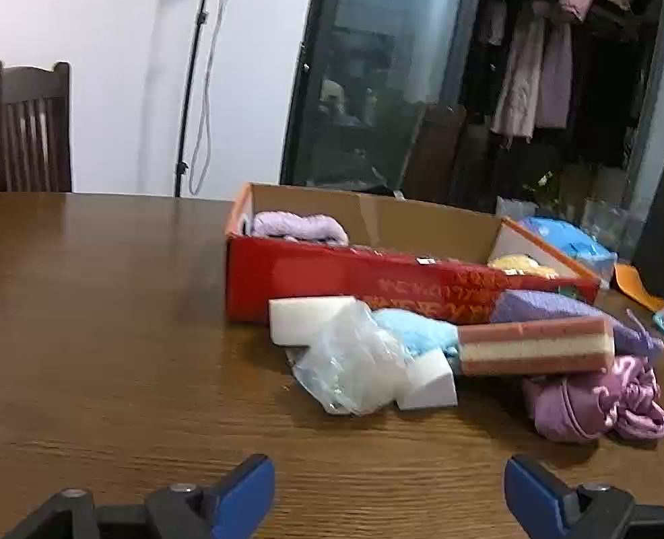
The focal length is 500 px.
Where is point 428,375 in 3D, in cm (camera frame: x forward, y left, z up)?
(30.0, -5.9, -6.5)

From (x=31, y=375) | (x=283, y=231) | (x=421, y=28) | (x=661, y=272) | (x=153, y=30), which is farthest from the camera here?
(x=421, y=28)

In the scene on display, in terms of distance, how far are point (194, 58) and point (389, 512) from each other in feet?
5.776

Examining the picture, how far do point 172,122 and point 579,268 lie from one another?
1795 millimetres

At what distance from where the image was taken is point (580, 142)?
3227 millimetres

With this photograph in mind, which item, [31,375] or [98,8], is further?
[98,8]

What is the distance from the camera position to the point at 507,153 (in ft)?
11.719

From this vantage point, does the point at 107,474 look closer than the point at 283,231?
Yes

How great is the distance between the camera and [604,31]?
2910mm

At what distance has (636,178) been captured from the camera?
86.18 inches

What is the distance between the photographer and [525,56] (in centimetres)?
294.0

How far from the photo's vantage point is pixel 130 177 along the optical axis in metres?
1.863

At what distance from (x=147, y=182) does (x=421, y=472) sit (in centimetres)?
194.9

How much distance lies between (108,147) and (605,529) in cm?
176.4

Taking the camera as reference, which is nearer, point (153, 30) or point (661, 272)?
point (661, 272)

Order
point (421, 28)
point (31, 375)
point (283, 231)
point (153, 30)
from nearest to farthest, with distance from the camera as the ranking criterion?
point (31, 375)
point (283, 231)
point (153, 30)
point (421, 28)

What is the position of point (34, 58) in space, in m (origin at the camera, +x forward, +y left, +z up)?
(0.915, 0.674, 0.493)

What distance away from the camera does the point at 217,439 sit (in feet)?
0.843

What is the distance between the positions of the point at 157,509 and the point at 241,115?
1960 millimetres

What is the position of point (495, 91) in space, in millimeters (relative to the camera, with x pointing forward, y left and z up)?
(3244, -1100, 1281)

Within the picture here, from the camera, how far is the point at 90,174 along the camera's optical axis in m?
1.430

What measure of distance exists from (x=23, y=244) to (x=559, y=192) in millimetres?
3897

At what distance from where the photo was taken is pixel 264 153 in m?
1.968
